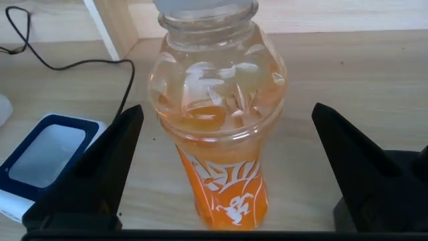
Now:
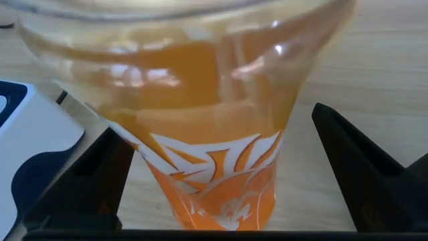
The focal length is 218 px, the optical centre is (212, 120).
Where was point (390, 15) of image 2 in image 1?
[369, 63]
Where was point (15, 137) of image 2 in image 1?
hidden
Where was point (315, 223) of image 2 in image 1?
[301, 226]
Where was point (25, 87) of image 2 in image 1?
[97, 124]
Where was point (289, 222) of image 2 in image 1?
[281, 225]
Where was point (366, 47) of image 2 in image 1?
[349, 90]
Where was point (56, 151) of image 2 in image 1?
hidden
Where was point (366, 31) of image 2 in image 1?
[349, 77]
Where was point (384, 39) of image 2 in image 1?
[363, 84]
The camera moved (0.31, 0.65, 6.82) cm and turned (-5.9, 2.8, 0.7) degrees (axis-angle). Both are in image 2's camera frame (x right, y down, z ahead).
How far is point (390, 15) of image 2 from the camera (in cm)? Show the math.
In image 1: (369, 63)
Lens distortion: small
Without the rotation = (369, 63) rotated by (5.9, -2.8, -0.7) degrees = (357, 39)
Parallax in x = 357 − 390 = -33 px
Pixels from centre = 357 − 212 = 145 px
Depth = (focal length × move right − pixels from centre × move ahead) ÷ parallax = (218 × 0.31 − 145 × 6.82) ÷ (-33) = (67.58 − 988.9) ÷ (-33) = -921.32 ÷ (-33) = 27.9 cm
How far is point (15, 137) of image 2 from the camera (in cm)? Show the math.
In image 1: hidden, so can't triangulate
Depth by eye ≈ 15.3 cm
